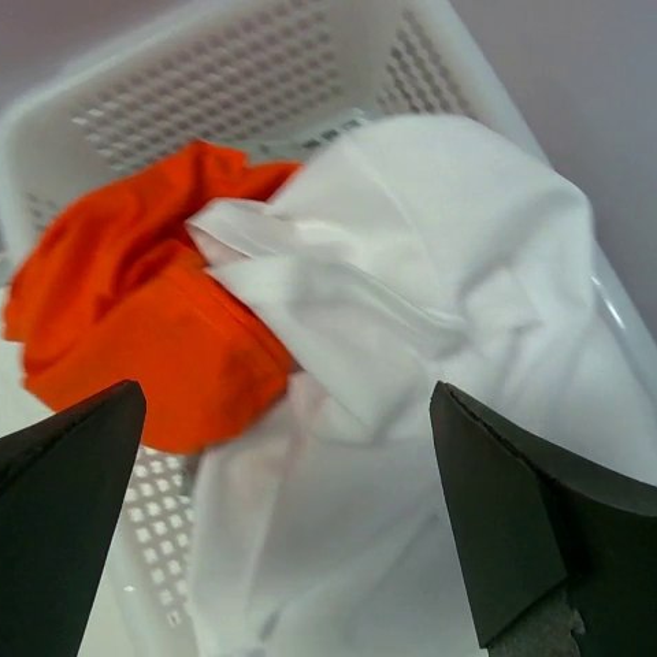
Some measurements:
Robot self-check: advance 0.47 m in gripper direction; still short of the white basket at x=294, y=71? No
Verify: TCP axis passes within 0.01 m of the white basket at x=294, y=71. No
